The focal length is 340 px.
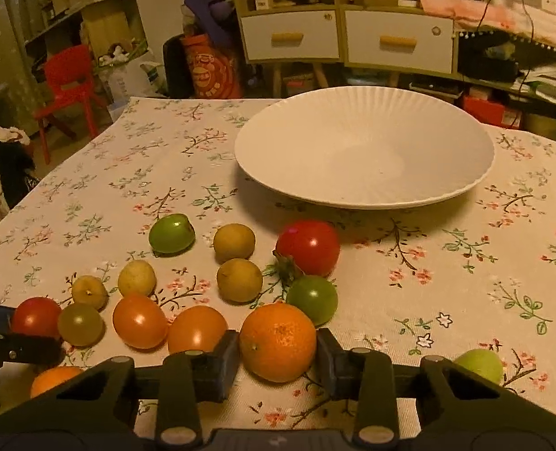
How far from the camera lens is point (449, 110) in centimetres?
27.9

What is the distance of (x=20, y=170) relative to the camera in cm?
50.5

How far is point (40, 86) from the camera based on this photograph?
1.751 metres

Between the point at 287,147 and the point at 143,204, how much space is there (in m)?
0.142

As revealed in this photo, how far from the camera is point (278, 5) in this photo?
3.518 feet

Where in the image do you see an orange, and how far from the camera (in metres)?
(278,341), 0.139 metres

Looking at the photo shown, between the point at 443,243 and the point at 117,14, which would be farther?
the point at 117,14

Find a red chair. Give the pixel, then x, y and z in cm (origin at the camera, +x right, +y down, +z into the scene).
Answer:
(67, 85), at (-109.8, -77.6, 141.2)

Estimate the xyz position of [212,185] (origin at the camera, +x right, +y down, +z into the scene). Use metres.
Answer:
(-0.059, -0.037, 0.296)

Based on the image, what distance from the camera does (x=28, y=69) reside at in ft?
5.423

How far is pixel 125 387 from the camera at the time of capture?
0.234 ft

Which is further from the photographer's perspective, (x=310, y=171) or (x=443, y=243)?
(x=310, y=171)

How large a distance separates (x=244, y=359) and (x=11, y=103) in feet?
8.226

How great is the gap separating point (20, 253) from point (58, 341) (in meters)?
0.168

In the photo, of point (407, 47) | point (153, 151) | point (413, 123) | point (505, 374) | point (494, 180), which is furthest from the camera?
point (407, 47)

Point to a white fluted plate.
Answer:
(261,170)

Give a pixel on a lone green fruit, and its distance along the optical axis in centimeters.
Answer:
[480, 364], 11.9 centimeters

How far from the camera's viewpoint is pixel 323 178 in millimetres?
271

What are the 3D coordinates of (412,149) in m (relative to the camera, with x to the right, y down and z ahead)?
(0.121, -0.071, 0.282)

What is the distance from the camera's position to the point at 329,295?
0.167 m

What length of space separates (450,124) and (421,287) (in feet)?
0.571
